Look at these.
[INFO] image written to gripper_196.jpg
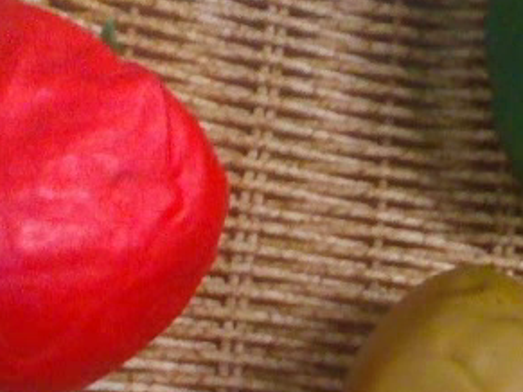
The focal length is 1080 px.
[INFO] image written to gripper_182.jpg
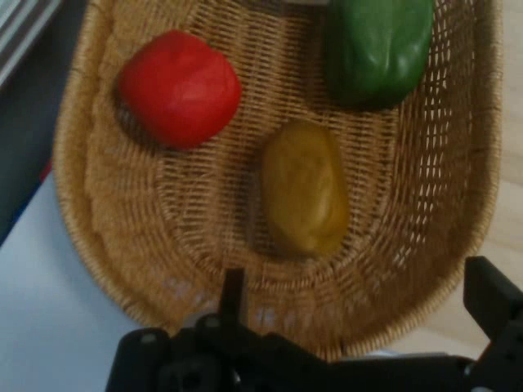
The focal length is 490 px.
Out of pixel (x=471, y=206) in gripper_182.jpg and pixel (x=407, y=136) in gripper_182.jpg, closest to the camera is pixel (x=471, y=206) in gripper_182.jpg.
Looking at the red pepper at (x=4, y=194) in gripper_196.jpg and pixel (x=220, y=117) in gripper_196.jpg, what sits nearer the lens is the red pepper at (x=4, y=194) in gripper_196.jpg.
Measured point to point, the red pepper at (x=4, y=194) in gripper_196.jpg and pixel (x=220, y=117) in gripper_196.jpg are 8.0 cm apart.
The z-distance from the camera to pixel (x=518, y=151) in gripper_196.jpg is 23.4 cm.
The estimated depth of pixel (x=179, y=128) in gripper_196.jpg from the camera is 19.6 cm.
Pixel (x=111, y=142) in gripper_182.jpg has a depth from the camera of 34.5 cm.
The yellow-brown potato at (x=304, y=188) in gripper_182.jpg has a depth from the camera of 29.8 cm.
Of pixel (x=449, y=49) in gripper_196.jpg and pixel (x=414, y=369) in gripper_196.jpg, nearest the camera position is pixel (x=414, y=369) in gripper_196.jpg.
